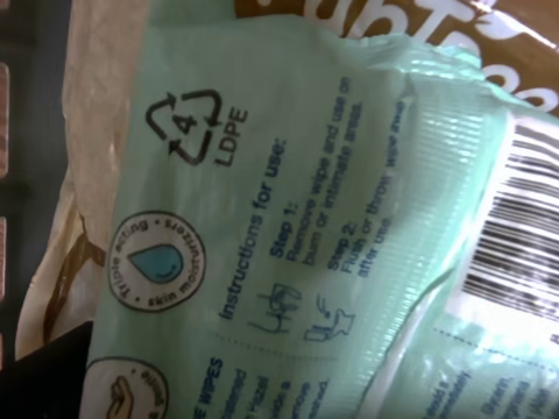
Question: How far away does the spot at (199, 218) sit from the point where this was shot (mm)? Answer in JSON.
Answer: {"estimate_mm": 46}

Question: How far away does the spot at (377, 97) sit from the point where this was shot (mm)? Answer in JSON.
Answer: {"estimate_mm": 47}

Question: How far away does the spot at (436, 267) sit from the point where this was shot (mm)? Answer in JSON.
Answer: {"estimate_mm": 47}

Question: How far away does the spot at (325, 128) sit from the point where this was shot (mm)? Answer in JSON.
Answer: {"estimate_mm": 46}

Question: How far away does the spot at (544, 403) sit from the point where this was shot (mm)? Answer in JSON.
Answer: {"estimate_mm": 50}

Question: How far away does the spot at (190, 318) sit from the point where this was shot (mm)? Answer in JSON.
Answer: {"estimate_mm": 46}

